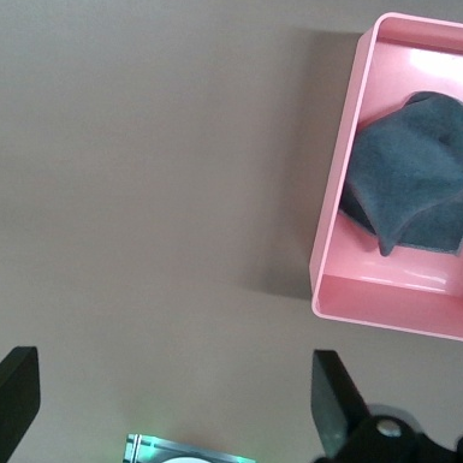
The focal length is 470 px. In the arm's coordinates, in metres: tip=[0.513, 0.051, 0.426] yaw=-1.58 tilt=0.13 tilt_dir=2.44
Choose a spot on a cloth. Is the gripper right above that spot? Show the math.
Cloth: at (415, 183)
Spot straight below the gripper: (226, 165)
Gap right in the picture ≈ 0.219 m
Gap up in the picture ≈ -0.016 m
Picture right, in the arm's axes = (cos(yaw), sin(yaw)) = (cos(-1.58), sin(-1.58)) = (-0.009, -1.000)
Picture up, in the arm's axes = (-sin(yaw), cos(yaw)) = (1.000, -0.009)
Move = gap right · picture right + gap up · picture up = 0.219 · (-0.009, -1.000) + (-0.016) · (1.000, -0.009) = (-0.018, -0.219) m
New position = tip + move = (0.513, 0.051) + (-0.018, -0.219) = (0.495, -0.168) m
Length of the move = √((-0.018)² + (-0.219)²) = 0.220 m
Lined up (within 0.02 m)? 0.220 ≥ 0.02, so no
